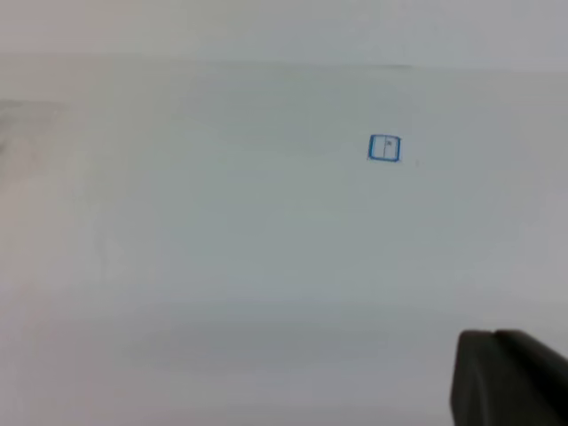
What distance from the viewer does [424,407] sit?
0.912ft

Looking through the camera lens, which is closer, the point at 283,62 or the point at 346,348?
the point at 346,348

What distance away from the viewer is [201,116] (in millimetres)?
472

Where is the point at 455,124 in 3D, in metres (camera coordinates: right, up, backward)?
(0.166, 0.095, -0.497)

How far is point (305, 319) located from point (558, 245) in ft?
0.65

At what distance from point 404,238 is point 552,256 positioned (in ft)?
0.33

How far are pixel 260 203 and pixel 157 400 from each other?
165 mm

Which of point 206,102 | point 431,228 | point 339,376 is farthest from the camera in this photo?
point 206,102

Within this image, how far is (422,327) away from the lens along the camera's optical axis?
0.32 m

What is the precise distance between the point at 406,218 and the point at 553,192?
0.13 meters

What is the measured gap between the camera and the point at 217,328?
0.30m

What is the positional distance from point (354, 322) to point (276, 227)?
91 millimetres

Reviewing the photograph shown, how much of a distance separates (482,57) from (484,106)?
8.1 cm

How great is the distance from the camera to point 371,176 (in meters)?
0.42

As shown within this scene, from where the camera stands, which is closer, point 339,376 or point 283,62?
point 339,376

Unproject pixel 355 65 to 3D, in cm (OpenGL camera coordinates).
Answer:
(8.6, 17.3, -57.3)

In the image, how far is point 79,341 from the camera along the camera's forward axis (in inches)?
11.36

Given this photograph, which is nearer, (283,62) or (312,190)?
(312,190)

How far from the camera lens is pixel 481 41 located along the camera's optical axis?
0.56 metres

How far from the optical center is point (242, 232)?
36.2cm

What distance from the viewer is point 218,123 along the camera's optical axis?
0.47 meters

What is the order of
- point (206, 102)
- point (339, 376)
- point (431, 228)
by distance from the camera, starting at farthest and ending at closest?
point (206, 102) > point (431, 228) > point (339, 376)

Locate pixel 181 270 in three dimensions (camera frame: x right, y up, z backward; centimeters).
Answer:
(-5.7, -2.6, -33.3)
